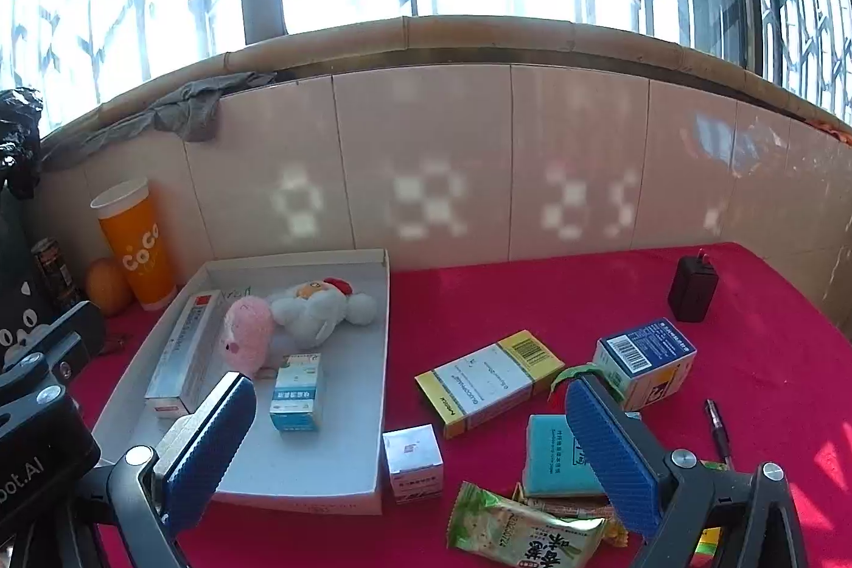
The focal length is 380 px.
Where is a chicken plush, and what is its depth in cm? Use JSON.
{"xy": [311, 311], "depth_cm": 32.9}
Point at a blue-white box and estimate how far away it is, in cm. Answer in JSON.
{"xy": [645, 361], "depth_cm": 24.4}
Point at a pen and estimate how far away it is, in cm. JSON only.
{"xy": [710, 410], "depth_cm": 23.2}
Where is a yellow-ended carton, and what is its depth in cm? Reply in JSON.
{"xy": [473, 388], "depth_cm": 28.4}
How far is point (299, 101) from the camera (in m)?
0.374
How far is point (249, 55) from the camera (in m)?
0.360
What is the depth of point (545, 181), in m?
0.434
